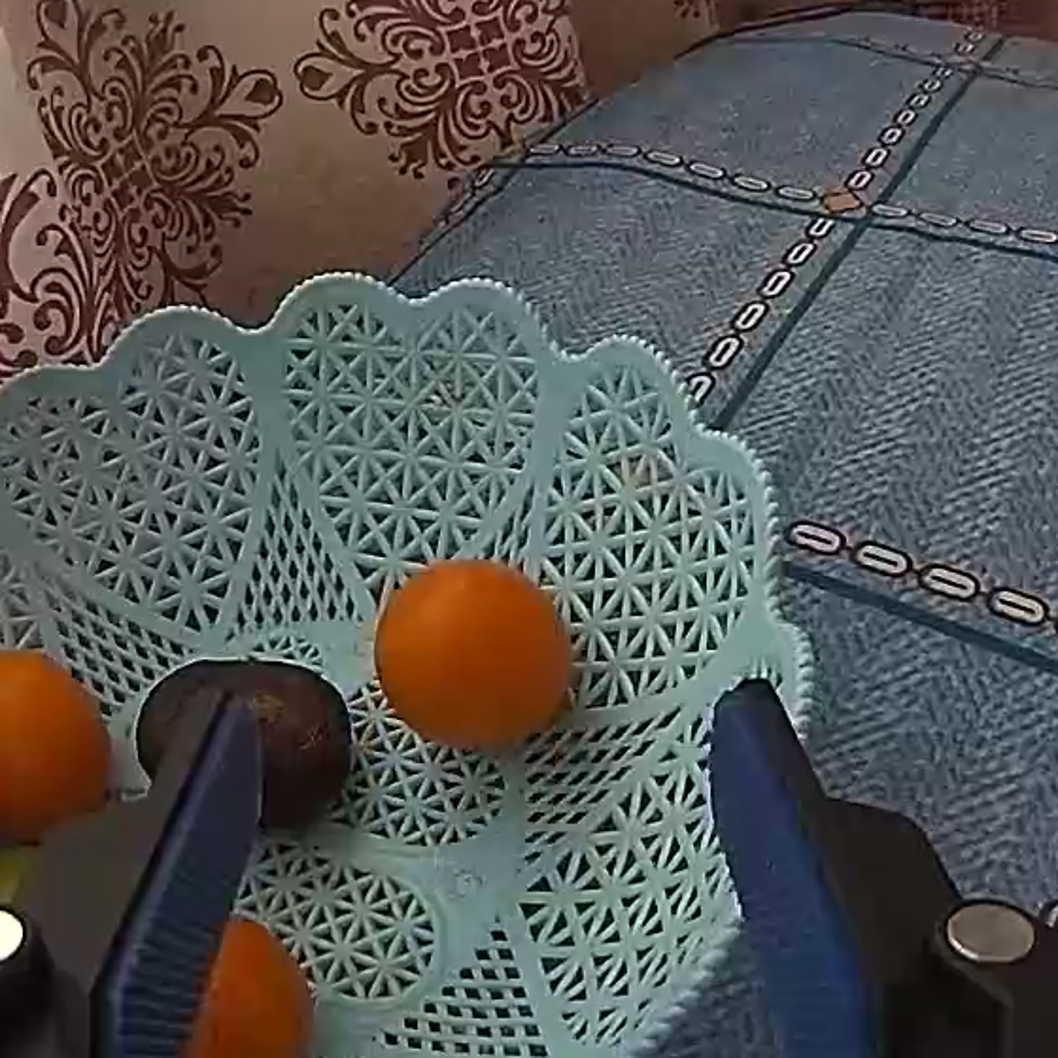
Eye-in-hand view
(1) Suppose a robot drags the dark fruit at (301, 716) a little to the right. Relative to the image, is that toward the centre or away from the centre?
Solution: toward the centre
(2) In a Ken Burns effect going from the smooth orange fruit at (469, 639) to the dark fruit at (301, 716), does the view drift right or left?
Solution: left
